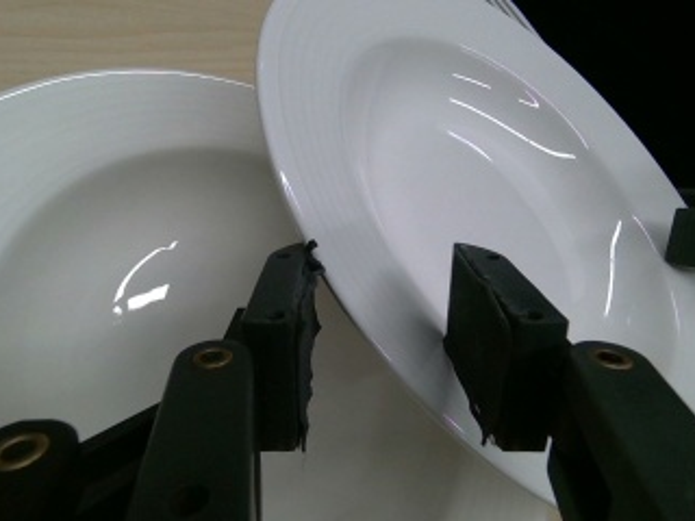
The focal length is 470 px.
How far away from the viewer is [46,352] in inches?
5.31

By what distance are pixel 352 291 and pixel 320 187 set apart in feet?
0.091

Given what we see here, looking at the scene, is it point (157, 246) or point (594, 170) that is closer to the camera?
point (157, 246)

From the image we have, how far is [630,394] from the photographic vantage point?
62 mm

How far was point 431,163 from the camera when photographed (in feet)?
0.585

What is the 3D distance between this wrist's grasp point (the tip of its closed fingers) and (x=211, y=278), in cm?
8.4

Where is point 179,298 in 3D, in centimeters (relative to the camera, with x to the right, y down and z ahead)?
(-5.9, 1.3, 16.5)

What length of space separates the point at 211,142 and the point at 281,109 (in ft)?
0.211

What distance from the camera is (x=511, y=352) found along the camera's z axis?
74 mm

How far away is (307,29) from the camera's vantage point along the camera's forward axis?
138 millimetres

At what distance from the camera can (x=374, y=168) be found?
0.524 feet

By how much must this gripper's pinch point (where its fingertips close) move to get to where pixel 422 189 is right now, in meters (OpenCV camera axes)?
(0.018, -0.033, 0.057)

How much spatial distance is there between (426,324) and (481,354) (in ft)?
0.084

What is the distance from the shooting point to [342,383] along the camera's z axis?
7.22 inches

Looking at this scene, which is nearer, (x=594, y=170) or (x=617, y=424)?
(x=617, y=424)

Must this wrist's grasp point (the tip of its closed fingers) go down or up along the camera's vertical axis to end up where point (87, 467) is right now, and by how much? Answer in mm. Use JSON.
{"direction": "down", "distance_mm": 19}

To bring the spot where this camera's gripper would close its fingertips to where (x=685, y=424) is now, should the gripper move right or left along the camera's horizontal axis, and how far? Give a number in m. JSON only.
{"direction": "right", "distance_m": 0.031}

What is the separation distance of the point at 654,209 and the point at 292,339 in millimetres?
209

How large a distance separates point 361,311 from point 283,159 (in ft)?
0.126

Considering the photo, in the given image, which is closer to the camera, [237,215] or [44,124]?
[44,124]

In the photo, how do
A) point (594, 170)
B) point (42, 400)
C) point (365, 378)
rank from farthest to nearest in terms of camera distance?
point (594, 170), point (365, 378), point (42, 400)

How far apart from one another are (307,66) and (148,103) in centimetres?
6.1

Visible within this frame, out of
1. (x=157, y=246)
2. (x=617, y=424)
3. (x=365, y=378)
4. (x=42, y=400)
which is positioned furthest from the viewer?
(x=365, y=378)

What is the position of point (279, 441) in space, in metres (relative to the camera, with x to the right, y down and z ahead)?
(-0.011, 0.030, 0.079)

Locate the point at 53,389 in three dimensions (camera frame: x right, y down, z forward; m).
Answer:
(-0.084, 0.037, 0.134)

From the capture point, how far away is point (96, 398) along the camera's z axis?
0.141 meters

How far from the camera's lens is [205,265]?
173 millimetres
